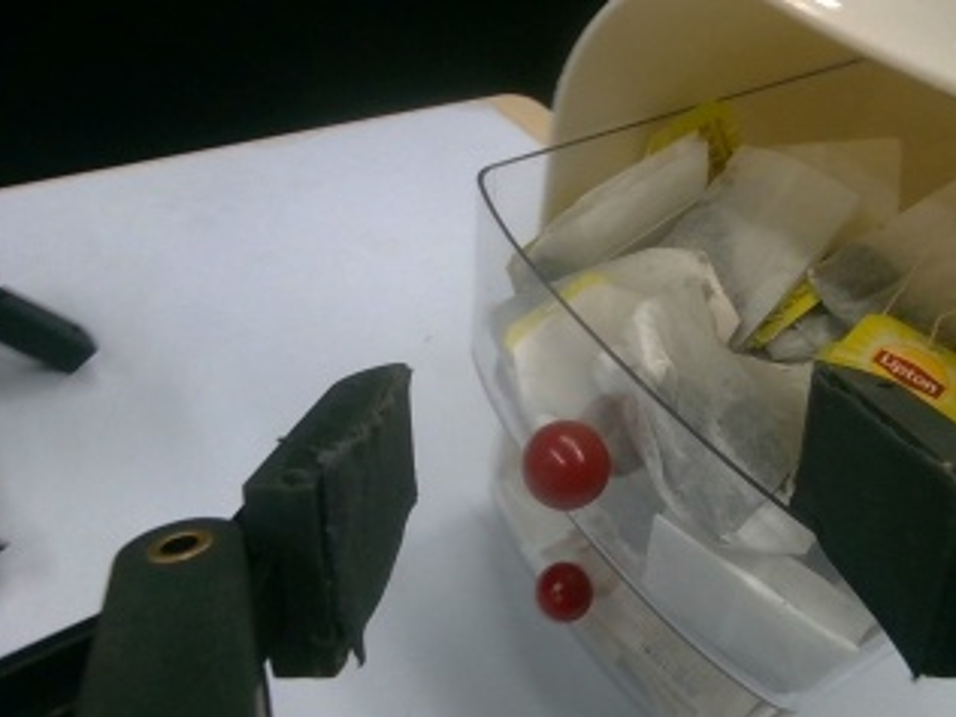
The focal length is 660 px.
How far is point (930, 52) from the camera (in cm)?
9.8
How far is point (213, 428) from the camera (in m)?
0.280
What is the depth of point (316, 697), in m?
0.216
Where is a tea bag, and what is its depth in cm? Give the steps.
Location: (772, 210)
Opposite edges: (707, 191), (804, 273)
Apparent size = sqrt((804 - 707)^2 + (273 - 191)^2) = 127 px
Physical size: about 3.5 cm
Depth = focal length * physical size / apparent size = 660 * 3.5 / 127 = 18.2 cm
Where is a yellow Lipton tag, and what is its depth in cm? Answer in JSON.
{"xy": [709, 122], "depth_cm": 18.2}
